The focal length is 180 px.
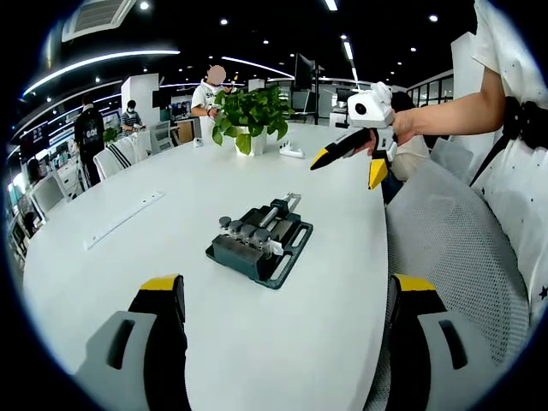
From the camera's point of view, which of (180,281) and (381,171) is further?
(381,171)

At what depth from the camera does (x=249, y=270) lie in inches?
8.95

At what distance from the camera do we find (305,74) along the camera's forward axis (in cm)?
155.1

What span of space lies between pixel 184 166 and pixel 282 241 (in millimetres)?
604

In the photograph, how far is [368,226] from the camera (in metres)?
0.342

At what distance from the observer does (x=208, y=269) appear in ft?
0.810

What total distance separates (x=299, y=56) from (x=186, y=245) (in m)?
1.873

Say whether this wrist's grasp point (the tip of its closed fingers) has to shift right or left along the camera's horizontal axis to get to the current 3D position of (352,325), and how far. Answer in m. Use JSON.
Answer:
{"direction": "right", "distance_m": 0.080}

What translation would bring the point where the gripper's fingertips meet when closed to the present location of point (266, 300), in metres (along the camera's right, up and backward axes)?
(-0.025, -0.069, -0.094)

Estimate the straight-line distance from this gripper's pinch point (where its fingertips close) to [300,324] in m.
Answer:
0.109

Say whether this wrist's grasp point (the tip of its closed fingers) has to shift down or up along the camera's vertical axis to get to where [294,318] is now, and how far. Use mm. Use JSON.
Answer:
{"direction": "down", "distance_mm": 83}

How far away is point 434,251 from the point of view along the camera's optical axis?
20.1 cm

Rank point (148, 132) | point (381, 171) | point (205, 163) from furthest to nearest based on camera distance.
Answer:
point (148, 132), point (205, 163), point (381, 171)

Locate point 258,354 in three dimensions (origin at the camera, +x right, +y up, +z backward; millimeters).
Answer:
(-28, -166, -143)

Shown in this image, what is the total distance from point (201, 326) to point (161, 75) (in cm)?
645.9

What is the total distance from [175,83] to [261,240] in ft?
22.076

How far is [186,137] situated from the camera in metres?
3.946

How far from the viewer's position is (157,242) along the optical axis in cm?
28.5

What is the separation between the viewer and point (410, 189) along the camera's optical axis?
32.7cm

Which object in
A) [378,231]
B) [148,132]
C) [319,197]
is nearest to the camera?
[378,231]

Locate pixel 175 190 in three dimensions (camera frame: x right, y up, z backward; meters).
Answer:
(-0.325, 0.033, -0.478)

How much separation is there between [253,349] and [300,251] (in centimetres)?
17.2

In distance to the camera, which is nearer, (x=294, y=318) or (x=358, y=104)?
(x=294, y=318)

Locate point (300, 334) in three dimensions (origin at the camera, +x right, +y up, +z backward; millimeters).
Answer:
(19, -153, -167)

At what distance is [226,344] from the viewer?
150 millimetres

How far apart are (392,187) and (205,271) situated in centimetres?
111.0

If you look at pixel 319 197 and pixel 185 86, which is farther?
pixel 185 86
